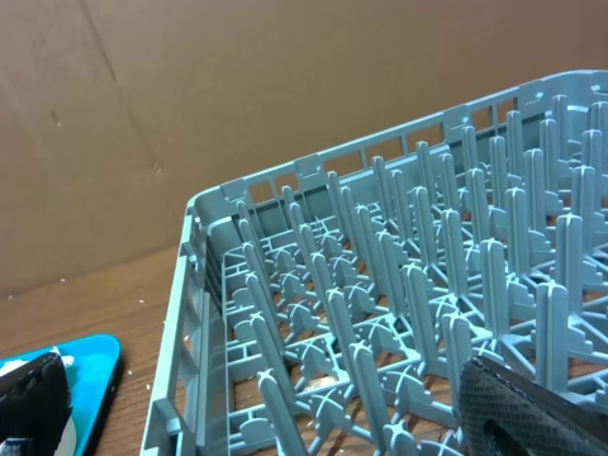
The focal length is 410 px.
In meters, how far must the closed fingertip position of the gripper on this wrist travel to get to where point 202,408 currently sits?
0.180

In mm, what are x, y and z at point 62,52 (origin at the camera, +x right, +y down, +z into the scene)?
(-308, -225, 492)

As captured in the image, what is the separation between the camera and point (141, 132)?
0.551 meters

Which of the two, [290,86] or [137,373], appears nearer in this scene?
[137,373]

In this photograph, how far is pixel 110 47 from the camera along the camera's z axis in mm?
499

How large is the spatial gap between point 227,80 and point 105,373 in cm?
38.3

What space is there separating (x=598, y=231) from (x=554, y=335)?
191mm

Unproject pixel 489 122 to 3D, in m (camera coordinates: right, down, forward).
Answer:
(0.227, -0.131, 0.529)

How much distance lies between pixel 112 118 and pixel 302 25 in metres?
0.281

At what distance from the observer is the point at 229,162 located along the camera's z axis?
0.586 m

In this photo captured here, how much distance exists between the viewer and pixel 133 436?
0.319m

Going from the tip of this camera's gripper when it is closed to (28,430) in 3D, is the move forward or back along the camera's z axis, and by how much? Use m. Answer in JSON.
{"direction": "back", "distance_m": 0.019}

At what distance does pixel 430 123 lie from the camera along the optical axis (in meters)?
0.500

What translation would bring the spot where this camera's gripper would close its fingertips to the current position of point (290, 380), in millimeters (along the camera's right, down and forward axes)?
(-1, 88, 236)

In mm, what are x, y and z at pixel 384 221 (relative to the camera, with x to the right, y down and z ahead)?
(94, -8, 503)

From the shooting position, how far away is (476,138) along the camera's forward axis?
520 millimetres

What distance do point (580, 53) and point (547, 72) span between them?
0.044 metres

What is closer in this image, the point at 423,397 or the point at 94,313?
the point at 423,397

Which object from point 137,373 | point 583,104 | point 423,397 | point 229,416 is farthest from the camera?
point 583,104

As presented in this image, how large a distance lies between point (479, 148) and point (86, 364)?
0.516m

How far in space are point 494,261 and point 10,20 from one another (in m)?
0.591

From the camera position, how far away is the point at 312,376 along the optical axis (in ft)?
1.039

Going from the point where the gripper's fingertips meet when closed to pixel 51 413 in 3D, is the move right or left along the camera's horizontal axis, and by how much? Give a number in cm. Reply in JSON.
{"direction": "left", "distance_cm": 4.5}

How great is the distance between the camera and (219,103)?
21.59 inches

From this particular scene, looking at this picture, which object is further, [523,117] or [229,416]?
[523,117]

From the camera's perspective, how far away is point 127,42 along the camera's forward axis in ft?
1.638

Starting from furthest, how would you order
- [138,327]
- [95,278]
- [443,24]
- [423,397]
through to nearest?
[95,278]
[443,24]
[138,327]
[423,397]
